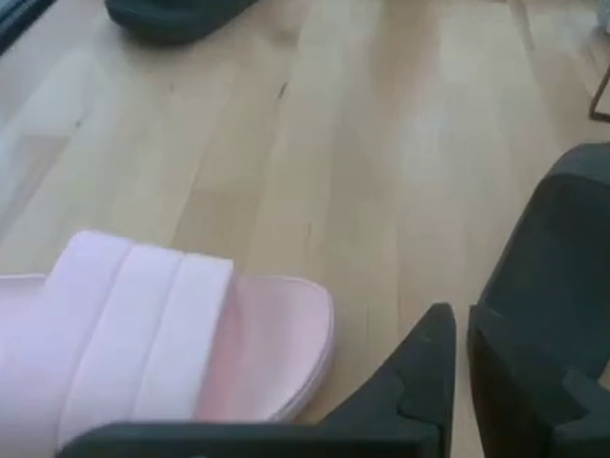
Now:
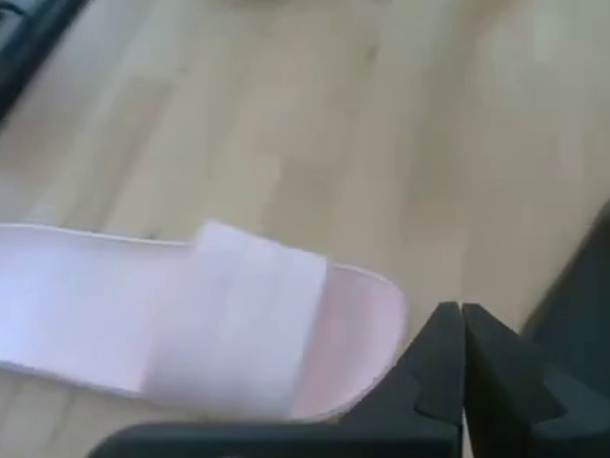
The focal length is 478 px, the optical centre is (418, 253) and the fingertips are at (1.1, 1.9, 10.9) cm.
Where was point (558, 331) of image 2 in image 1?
[508, 302]
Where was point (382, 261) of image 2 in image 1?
[310, 269]
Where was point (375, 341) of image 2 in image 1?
[298, 346]
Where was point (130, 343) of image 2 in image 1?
out of view
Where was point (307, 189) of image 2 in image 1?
[221, 213]
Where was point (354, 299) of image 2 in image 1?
[276, 305]
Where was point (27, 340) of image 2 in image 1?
out of view
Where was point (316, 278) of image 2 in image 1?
[218, 279]
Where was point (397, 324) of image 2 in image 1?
[324, 326]
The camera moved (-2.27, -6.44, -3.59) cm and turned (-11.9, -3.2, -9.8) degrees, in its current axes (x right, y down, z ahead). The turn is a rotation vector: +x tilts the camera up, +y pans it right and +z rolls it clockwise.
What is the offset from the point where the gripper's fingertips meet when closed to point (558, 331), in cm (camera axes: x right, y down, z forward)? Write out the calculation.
Same point in image 1: (508, 302)
Lens distortion: small
With the camera's turn undone = (508, 302) rotated by (11.9, 3.2, 9.8) degrees = (534, 220)
Disparity in y = 220 - 331 = -111 px
Pixels from centre = 220 - 253 = -33 px
Depth = (focal length * move down - pixels from centre * move ahead) / disparity = (478 * (-6.44) - (-33) * (-3.59)) / (-111) = (-3078.32 - 118.47) / (-111) = -3196.79 / (-111) = 28.8 cm
Right of the camera = (x - centre x) * depth / focal length = (558 - 418) * 28.8 / 478 = 8.4 cm
Down from the camera = (y - centre y) * depth / focal length = (331 - 253) * 28.8 / 478 = 4.7 cm
From the fingertips = (right, down, depth) - fingertips = (8.4, 4.7, 28.8) - (1.1, 1.9, 10.9) = (7.3, 2.8, 17.9) cm
Would the fingertips close on that exact spot? no
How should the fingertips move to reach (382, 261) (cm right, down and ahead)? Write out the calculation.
Same point in image 1: (310, 269)
Lens distortion: small
With the camera's turn undone = (310, 269) rotated by (11.9, 3.2, 9.8) degrees = (343, 153)
Disparity in y = 153 - 261 = -108 px
Pixels from centre = 153 - 253 = -100 px
Depth = (focal length * move down - pixels from centre * move ahead) / disparity = (478 * (-6.44) - (-100) * (-3.59)) / (-108) = (-3078.32 - 359) / (-108) = -3437.32 / (-108) = 31.8 cm
Right of the camera = (x - centre x) * depth / focal length = (382 - 418) * 31.8 / 478 = -2.4 cm
Down from the camera = (y - centre y) * depth / focal length = (261 - 253) * 31.8 / 478 = 0.5 cm
From the fingertips = (right, down, depth) - fingertips = (-2.4, 0.5, 31.8) - (1.1, 1.9, 10.9) = (-3.5, -1.4, 20.9) cm
Would the fingertips close on that exact spot? no
